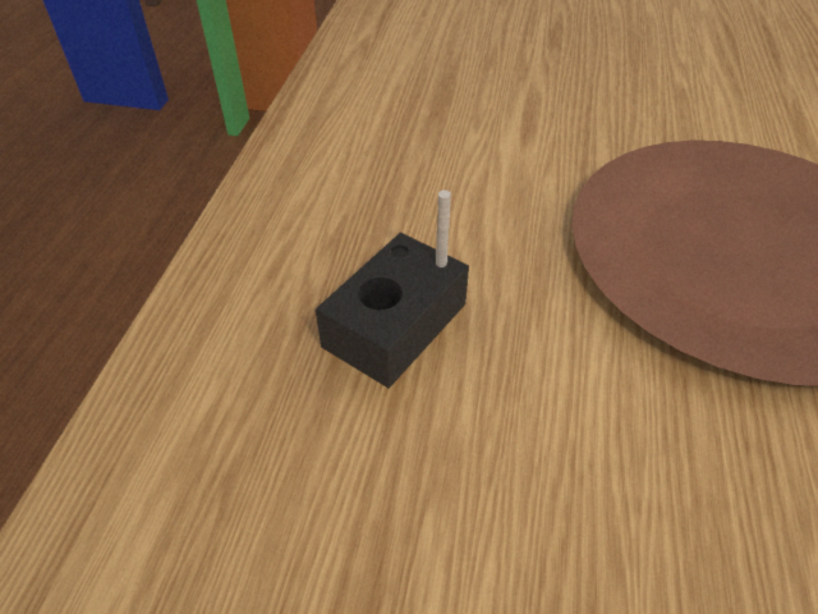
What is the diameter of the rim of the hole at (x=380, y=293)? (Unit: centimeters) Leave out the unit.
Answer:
2.9
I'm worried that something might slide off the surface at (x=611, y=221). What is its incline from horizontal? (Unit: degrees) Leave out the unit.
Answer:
9
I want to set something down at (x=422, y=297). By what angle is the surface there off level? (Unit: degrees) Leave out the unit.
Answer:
0
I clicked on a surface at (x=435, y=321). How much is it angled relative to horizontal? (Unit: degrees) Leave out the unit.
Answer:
90
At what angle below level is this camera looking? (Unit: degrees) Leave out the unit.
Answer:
48
